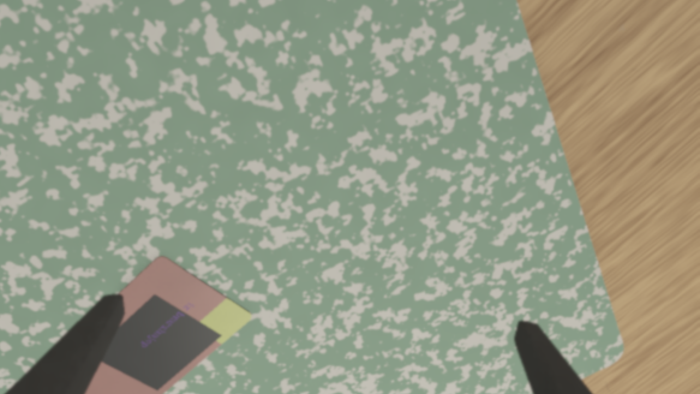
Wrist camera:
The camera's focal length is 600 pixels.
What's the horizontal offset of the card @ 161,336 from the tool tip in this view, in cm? Left by 7.5 cm.
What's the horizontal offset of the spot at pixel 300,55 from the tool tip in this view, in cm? Left by 1.1 cm.
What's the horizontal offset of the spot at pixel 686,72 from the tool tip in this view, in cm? Right by 14.6 cm.
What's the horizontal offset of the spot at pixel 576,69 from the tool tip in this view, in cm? Right by 9.7 cm.
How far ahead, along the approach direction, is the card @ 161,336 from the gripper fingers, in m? 0.111 m.
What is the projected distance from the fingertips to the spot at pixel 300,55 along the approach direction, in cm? 11.5 cm.
